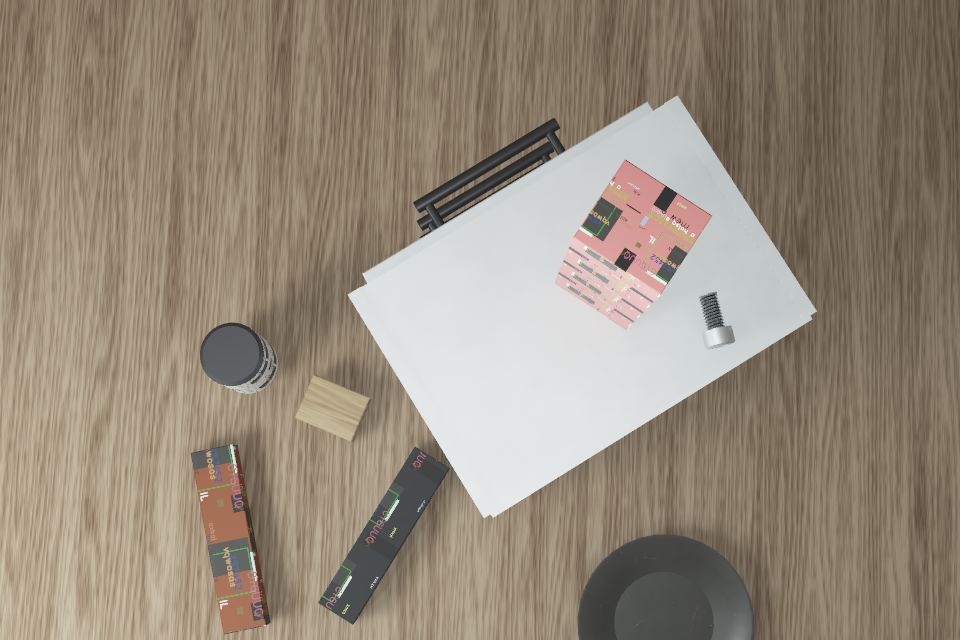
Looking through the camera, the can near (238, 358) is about 5 ft away.
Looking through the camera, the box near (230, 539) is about 5 ft away.
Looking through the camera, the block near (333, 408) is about 5 ft away.
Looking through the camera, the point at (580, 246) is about 3 ft away.
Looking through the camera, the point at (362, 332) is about 5 ft away.
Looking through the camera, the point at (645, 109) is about 4 ft away.
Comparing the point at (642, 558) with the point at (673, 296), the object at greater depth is the point at (642, 558).
